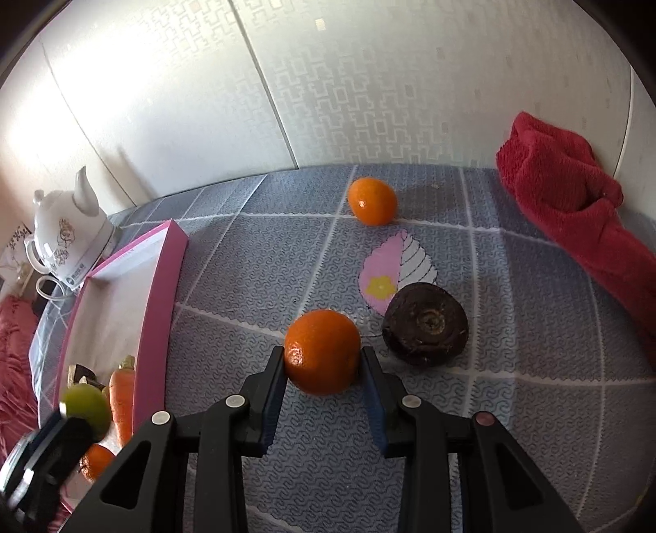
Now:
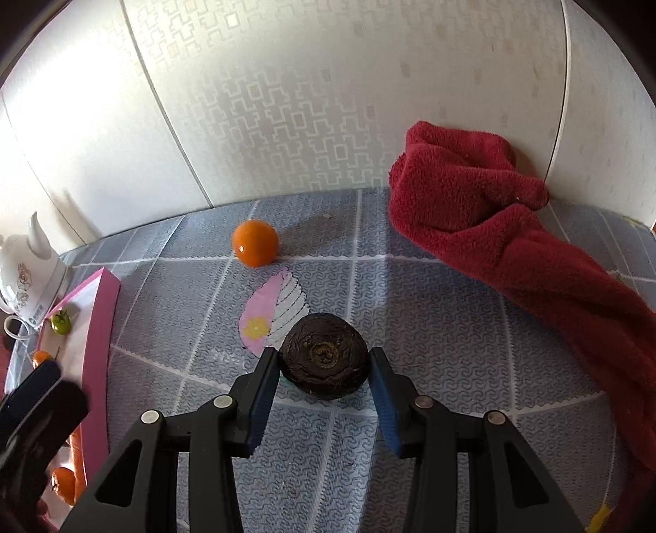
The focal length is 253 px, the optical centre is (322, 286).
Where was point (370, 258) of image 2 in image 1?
[485, 230]
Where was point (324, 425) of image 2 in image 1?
[463, 390]
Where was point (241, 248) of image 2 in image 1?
[361, 203]
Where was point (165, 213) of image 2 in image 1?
[241, 172]
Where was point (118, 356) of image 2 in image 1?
[187, 316]
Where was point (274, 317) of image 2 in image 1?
[400, 278]
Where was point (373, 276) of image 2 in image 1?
[491, 247]
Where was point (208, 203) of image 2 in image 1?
[293, 164]
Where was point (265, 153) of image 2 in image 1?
[369, 118]
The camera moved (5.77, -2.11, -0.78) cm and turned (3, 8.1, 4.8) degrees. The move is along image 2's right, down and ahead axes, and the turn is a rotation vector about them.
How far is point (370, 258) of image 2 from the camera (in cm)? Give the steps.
Same point in image 1: (485, 230)
Lens distortion: too large to triangulate
Depth by eye ≈ 17.6 cm
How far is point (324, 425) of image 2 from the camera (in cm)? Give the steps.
Same point in image 1: (463, 390)
Lens distortion: too large to triangulate
Depth by eye ≈ 11.8 cm
